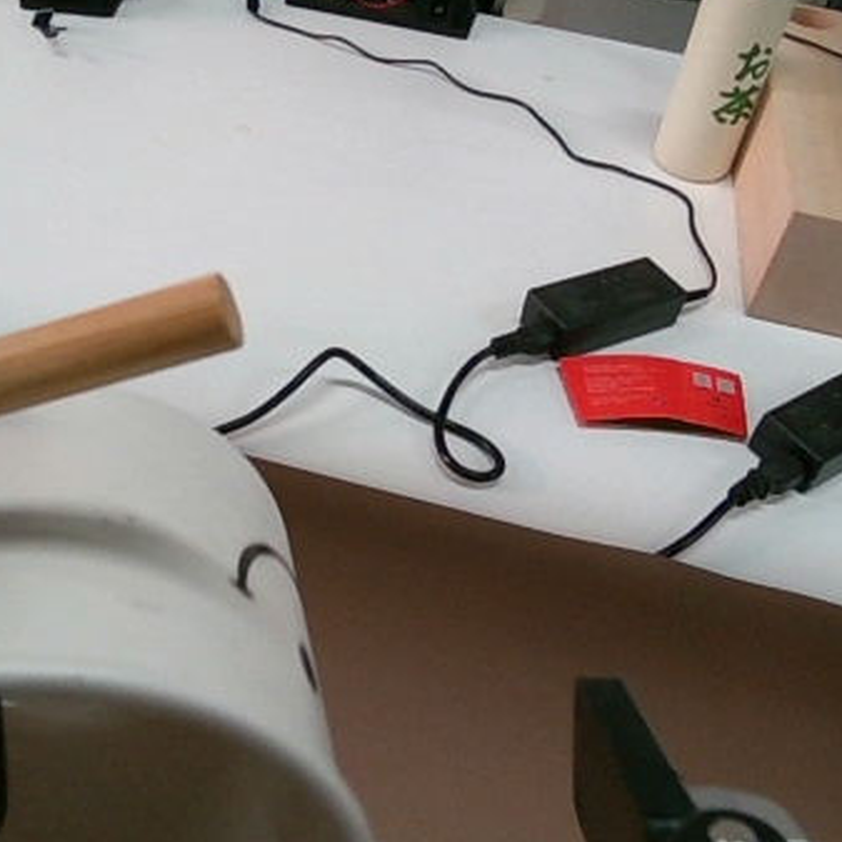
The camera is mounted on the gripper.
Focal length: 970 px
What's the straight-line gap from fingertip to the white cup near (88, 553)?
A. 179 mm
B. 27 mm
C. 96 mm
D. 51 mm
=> D. 51 mm
